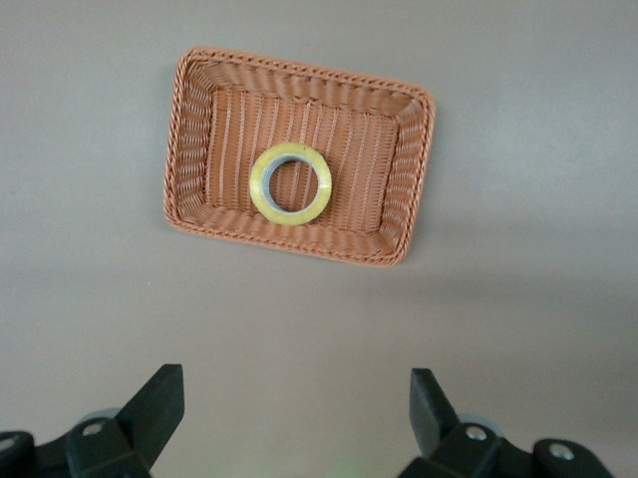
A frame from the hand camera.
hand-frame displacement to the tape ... Left 0.044 m, then up 0.151 m, then forward 0.373 m.
